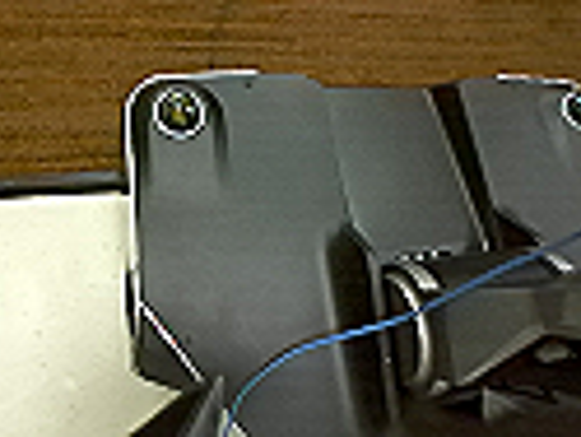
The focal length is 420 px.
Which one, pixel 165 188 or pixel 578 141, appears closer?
pixel 165 188

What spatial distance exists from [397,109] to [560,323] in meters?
0.367

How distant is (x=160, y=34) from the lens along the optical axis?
735 millimetres

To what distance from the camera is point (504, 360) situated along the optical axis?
1.028 feet

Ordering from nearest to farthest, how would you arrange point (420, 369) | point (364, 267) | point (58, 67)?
1. point (420, 369)
2. point (364, 267)
3. point (58, 67)

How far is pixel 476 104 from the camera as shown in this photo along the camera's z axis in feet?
1.858

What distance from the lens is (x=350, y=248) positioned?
45.0cm

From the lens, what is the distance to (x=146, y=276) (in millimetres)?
406

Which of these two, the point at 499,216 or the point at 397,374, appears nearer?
the point at 397,374

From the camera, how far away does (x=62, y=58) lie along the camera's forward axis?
2.261ft

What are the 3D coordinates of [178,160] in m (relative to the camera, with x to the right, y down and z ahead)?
(-0.117, -0.061, 0.439)

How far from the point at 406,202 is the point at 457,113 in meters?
0.148

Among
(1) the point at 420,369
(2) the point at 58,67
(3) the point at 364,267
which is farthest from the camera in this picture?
(2) the point at 58,67

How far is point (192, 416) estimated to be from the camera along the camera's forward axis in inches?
3.85

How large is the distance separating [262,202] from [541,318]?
0.885 ft

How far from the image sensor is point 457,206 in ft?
1.797

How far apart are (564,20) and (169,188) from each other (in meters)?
1.070

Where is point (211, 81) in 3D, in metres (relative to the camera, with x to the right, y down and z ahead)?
(-0.089, -0.155, 0.473)

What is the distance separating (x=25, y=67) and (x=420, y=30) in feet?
2.473

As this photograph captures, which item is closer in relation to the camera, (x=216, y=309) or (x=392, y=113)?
(x=216, y=309)

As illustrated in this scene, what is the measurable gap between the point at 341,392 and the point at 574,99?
1.697 feet

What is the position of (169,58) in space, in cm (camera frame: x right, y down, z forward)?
(-21.1, -28.0, 73.1)

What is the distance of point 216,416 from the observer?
11.1 centimetres
